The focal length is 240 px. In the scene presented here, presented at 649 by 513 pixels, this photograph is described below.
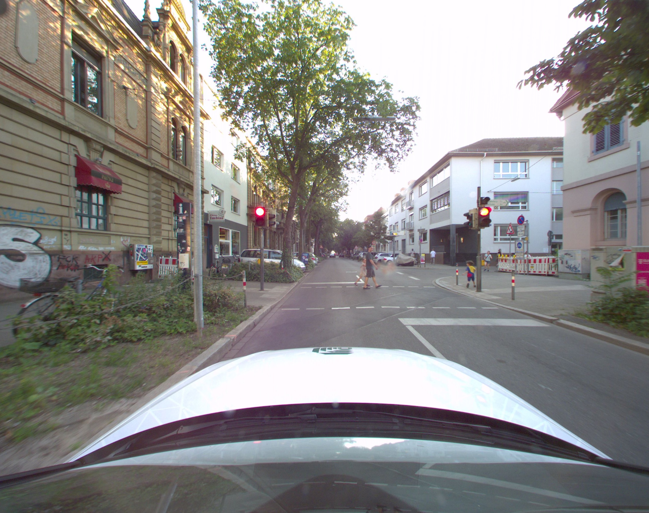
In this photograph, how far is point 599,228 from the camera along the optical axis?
35.9 feet

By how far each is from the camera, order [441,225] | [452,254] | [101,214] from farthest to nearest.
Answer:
[441,225] → [452,254] → [101,214]

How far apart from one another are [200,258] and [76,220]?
21.7ft

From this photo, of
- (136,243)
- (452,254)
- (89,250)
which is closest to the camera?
(89,250)

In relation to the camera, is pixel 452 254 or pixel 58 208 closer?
pixel 58 208

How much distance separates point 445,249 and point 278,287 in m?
24.3

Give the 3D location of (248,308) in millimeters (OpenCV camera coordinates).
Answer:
(-2106, 1385, 6364)

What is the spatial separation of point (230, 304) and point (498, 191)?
87.1 ft

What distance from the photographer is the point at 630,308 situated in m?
4.51

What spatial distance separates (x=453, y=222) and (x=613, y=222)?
12.9m

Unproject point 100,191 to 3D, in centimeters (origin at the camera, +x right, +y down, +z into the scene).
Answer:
(-825, -225, 878)

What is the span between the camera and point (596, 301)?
5.05m

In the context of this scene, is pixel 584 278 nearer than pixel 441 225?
Yes

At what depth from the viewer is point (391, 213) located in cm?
4751

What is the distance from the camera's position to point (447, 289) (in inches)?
396

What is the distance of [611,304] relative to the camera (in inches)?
192

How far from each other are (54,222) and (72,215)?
1.91 feet

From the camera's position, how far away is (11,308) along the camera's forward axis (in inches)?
217

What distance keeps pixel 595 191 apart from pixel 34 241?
20.6m

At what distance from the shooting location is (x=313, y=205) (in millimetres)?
22673

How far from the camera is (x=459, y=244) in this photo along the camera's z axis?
27.0m

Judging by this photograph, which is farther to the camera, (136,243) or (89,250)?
(136,243)

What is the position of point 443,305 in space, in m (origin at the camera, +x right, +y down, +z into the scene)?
(3.27, 1.41, 6.95)
